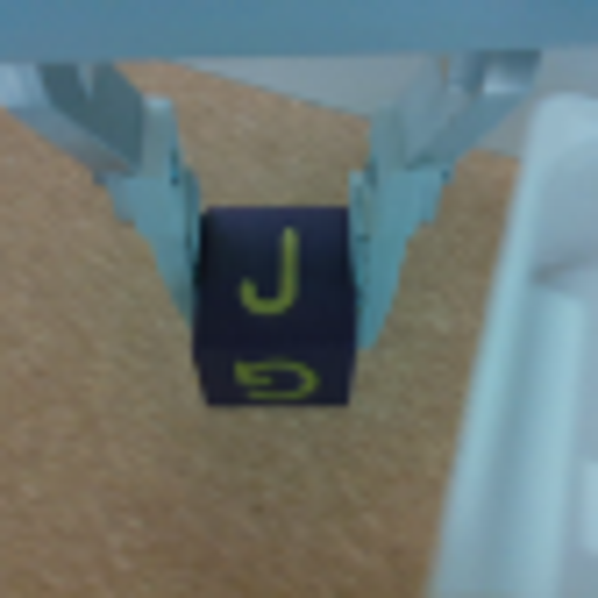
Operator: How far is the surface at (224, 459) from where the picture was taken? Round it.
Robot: approx. 0.39 m
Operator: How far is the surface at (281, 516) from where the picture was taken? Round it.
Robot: approx. 0.37 m
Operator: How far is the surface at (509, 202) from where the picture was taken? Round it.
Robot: approx. 0.52 m
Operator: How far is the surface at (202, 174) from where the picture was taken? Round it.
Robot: approx. 0.51 m
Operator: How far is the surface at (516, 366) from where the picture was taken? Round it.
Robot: approx. 0.42 m
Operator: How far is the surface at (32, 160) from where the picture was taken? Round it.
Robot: approx. 0.50 m
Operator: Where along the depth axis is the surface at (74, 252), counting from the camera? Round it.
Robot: approx. 0.45 m
